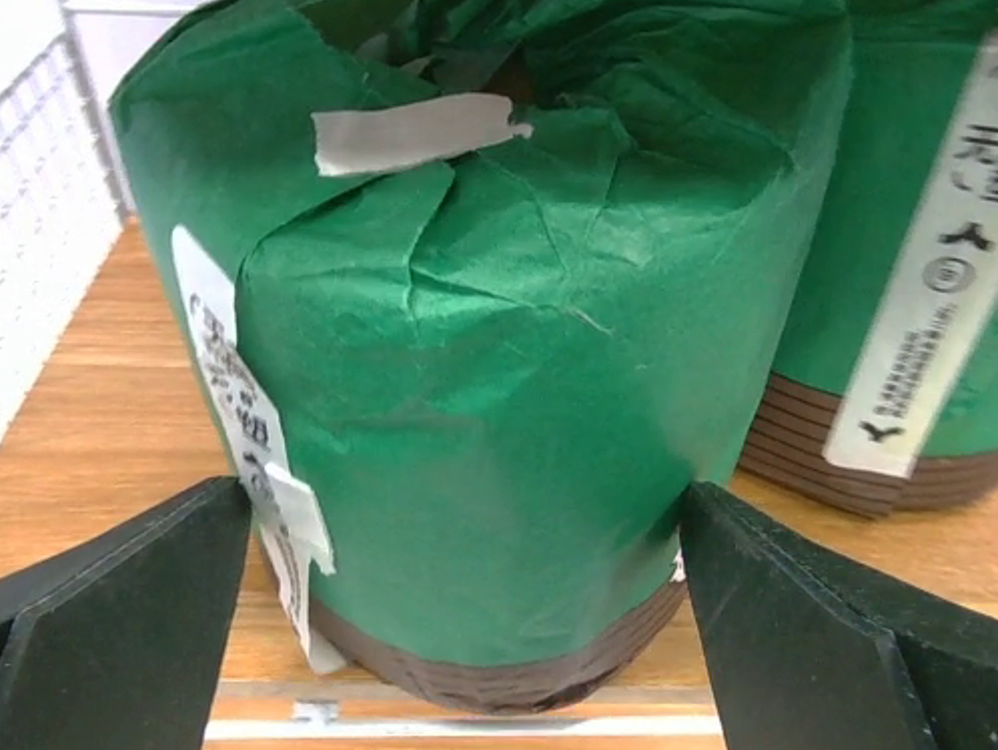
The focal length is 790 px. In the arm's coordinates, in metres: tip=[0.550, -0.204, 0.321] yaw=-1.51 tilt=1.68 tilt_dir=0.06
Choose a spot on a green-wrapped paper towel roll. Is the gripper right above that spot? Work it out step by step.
Green-wrapped paper towel roll: at (497, 325)
Spot straight below the gripper: (454, 503)
Offset right in the picture ≈ 0.003 m
Offset up in the picture ≈ -0.025 m, ignoring height (the point only appears above the landing spot because of the viewpoint)
Picture right, in the arm's axes = (cos(yaw), sin(yaw)) = (cos(-1.51), sin(-1.51)) = (0.061, -0.998)
Picture up, in the arm's axes = (-sin(yaw), cos(yaw)) = (0.998, 0.061)
Move = offset right × picture right + offset up × picture up = 0.003 × (0.061, -0.998) + (-0.025) × (0.998, 0.061) = (-0.025, -0.005) m
New position = tip + move = (0.550, -0.204) + (-0.025, -0.005) = (0.525, -0.209) m
Length of the move = √((-0.025)² + (-0.005)²) = 0.025 m
Lined up (within 0.02 m)? 0.025 ≥ 0.02, so no
